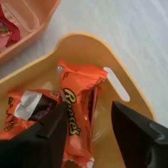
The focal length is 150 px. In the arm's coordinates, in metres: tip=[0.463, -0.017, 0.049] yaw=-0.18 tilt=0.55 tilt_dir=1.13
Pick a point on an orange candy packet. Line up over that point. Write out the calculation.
Orange candy packet: at (77, 101)
Spot straight below the gripper: (79, 109)
Error right in the picture ≈ -0.011 m
Error up in the picture ≈ 0.005 m
Picture right, in the arm's axes = (cos(yaw), sin(yaw)) = (cos(-0.18), sin(-0.18)) = (0.984, -0.179)
Picture up, in the arm's axes = (-sin(yaw), cos(yaw)) = (0.179, 0.984)
Move = error right · picture right + error up · picture up = -0.011 · (0.984, -0.179) + 0.005 · (0.179, 0.984) = (-0.010, 0.007) m
Target = tip + move = (0.463, -0.017) + (-0.010, 0.007) = (0.453, -0.010) m
Distance to move = √((-0.010)² + 0.007²) = 0.012 m
Lined up already (within 0.02 m)? 0.012 < 0.02, so yes
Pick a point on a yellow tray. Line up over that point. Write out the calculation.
Yellow tray: at (82, 38)
Spot straight below the gripper: (79, 109)
Error right in the picture ≈ -0.008 m
Error up in the picture ≈ 0.050 m
Picture right, in the arm's axes = (cos(yaw), sin(yaw)) = (cos(-0.18), sin(-0.18)) = (0.984, -0.179)
Picture up, in the arm's axes = (-sin(yaw), cos(yaw)) = (0.179, 0.984)
Move = error right · picture right + error up · picture up = -0.008 · (0.984, -0.179) + 0.050 · (0.179, 0.984) = (0.001, 0.051) m
Target = tip + move = (0.463, -0.017) + (0.001, 0.051) = (0.464, 0.034) m
Distance to move = √(0.001² + 0.051²) = 0.051 m
Lined up already (within 0.02 m)? 0.051 ≥ 0.02, so no
